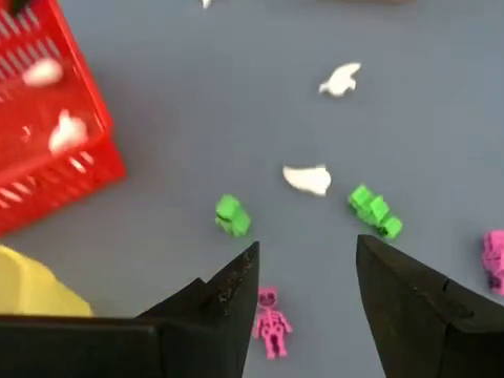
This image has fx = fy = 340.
A stop to keep the white ghost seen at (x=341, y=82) from being shoved away by the gripper should go on which side of the white ghost, right or left, in the camera's view?
Answer:
right
Suppose the picture is drawn on a screen starting at its bottom row. Which shows up first, the pink skeleton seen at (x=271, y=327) or the white ghost?
Answer:
the pink skeleton
In standard image coordinates, is the x value of the red bin seen at (x=3, y=182) greater than half the image width?
Answer:
no
If you index the photo as a matrix with rows counted from the top, does the pink skeleton sit in an earlier row than the white ghost?
Answer:
no
Suppose a fan blew on the white ghost from the side that faces away from the centre of the picture. Which way would it get pushed, left or right?
Answer:
left
